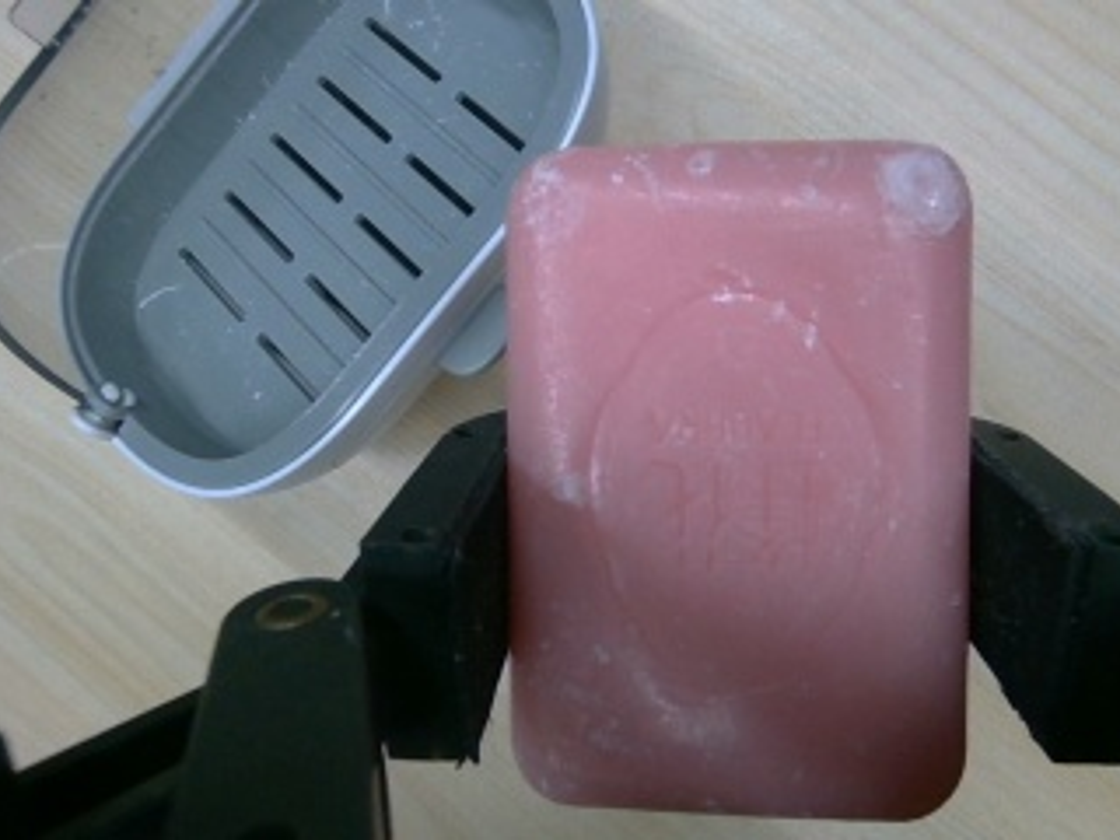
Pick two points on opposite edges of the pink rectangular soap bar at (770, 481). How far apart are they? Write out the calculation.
Real size: about 5.0 cm
Edges: (512, 481), (967, 481)
Size in the image = 967 - 512 = 455 px
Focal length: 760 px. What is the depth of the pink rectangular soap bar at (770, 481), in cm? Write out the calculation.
Depth = focal length * real size / size in the image = 760 * 5.0 / 455 = 8.4 cm
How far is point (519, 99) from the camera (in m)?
0.16
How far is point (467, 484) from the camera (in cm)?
8.0
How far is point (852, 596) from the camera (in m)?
0.08
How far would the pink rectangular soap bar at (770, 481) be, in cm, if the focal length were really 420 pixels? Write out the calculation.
Depth = focal length * real size / size in the image = 420 * 5.0 / 455 = 4.6 cm
